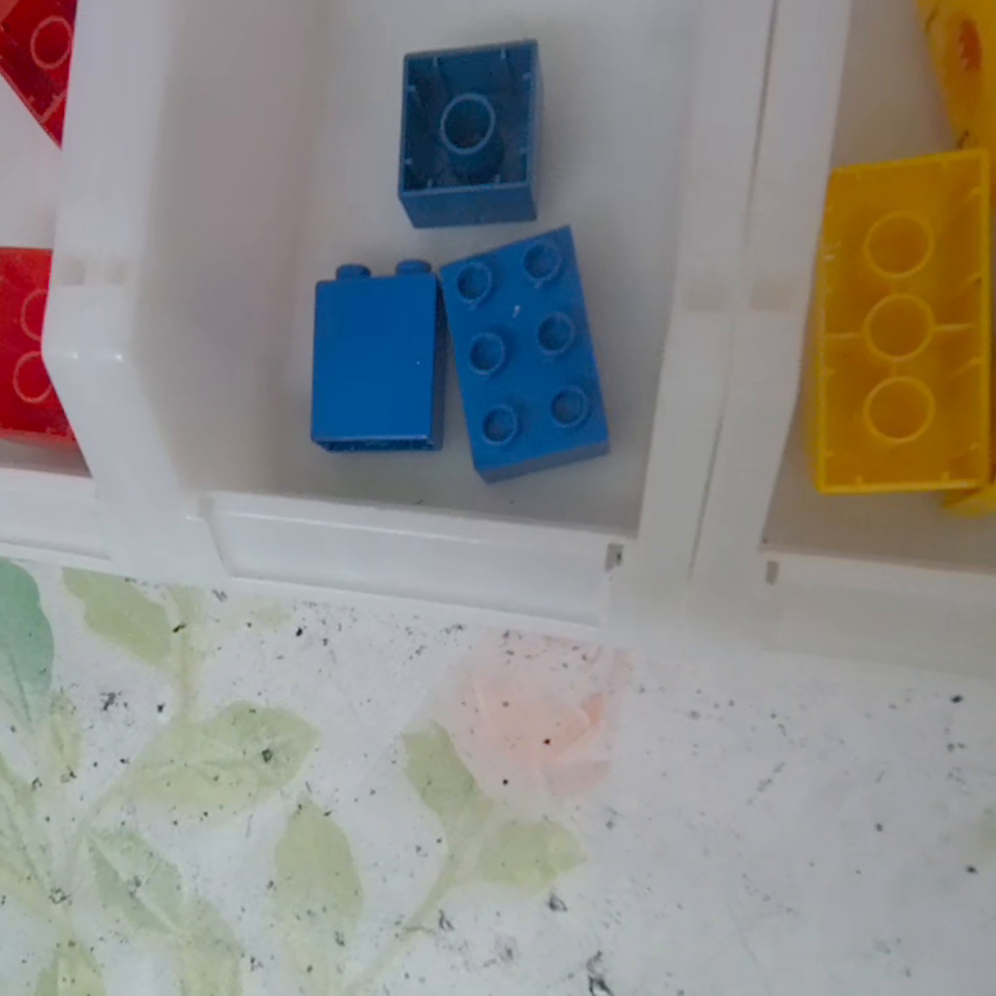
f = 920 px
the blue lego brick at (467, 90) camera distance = 22 cm.
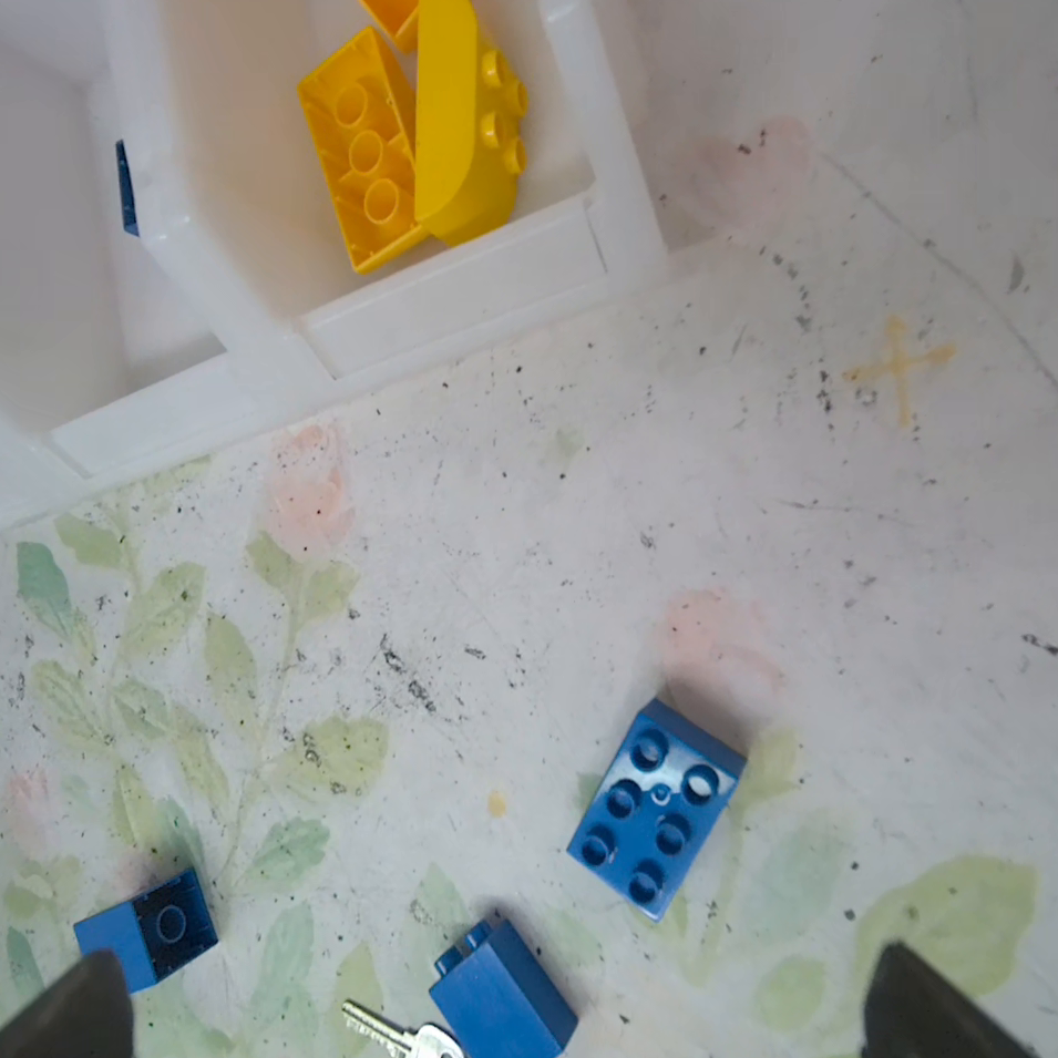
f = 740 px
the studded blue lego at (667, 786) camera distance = 21 cm.
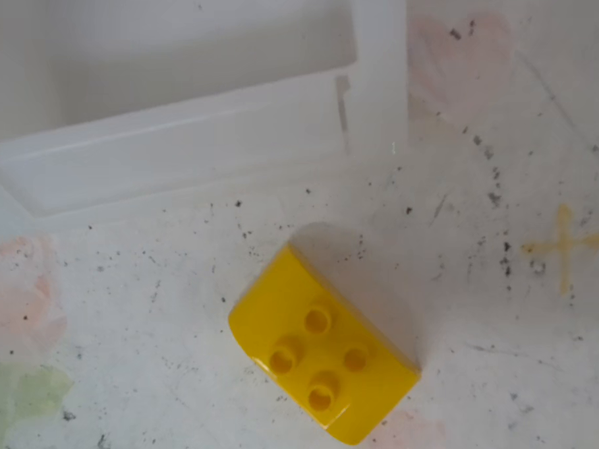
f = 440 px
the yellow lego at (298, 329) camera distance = 14 cm.
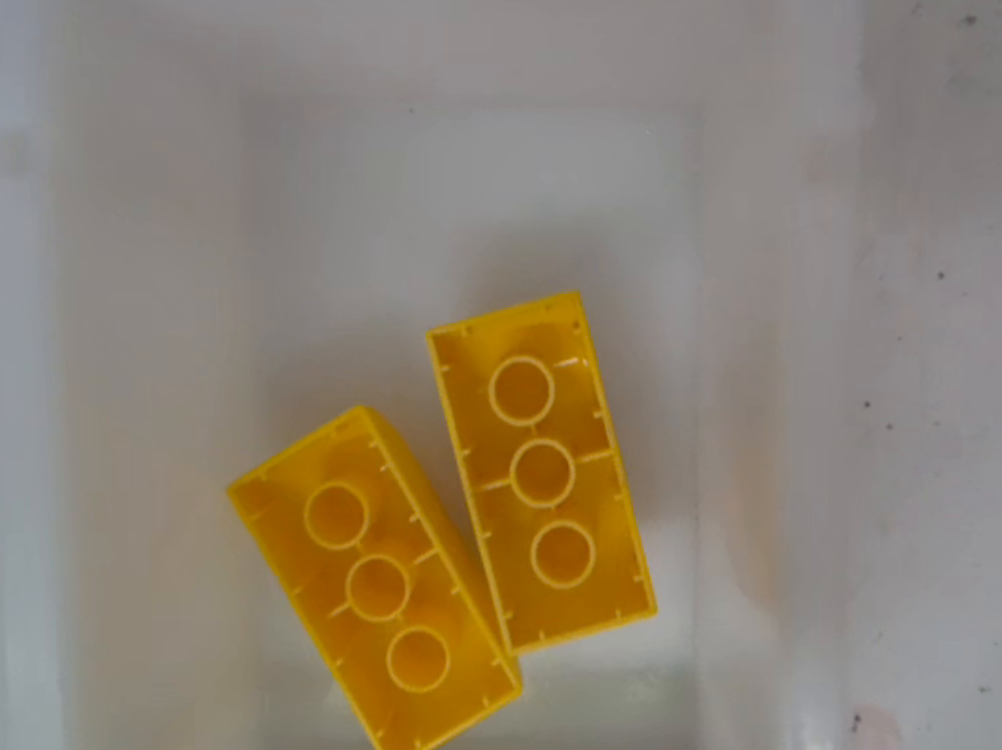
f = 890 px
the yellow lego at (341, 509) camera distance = 18 cm.
